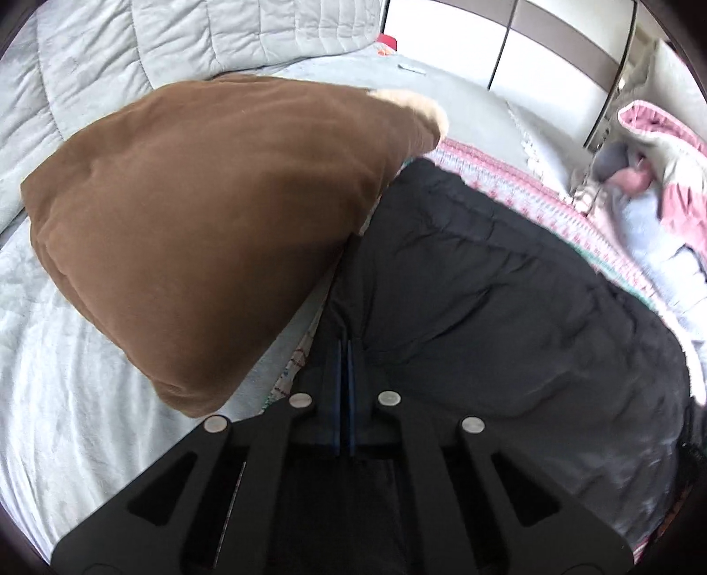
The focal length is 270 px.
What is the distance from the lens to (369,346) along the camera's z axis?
14.6cm

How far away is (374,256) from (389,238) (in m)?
0.018

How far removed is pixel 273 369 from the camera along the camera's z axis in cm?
15.3

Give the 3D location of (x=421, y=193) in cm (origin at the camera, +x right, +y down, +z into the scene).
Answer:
(5.7, -6.6, 19.1)

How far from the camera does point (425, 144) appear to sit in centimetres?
29.4

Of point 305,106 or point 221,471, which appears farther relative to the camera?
point 305,106

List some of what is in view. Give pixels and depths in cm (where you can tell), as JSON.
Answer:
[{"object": "black padded jacket", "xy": [508, 310], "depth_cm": 16.6}, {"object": "grey quilted duvet", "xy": [177, 44]}, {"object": "grey bed cover", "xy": [66, 376]}, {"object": "brown garment", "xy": [199, 230], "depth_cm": 12.6}]

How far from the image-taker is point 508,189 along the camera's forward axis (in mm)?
355

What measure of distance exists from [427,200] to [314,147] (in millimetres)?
91

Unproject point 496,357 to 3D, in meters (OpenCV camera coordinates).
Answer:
(0.096, 0.048, 0.149)

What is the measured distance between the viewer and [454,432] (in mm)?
64

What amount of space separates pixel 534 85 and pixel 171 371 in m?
2.090

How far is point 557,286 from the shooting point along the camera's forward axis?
17.7 centimetres

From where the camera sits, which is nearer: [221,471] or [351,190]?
[221,471]

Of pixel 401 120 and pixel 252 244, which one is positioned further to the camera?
pixel 401 120

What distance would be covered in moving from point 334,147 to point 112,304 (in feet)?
0.592

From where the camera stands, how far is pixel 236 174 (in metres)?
0.146

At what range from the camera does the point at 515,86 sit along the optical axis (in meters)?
1.166
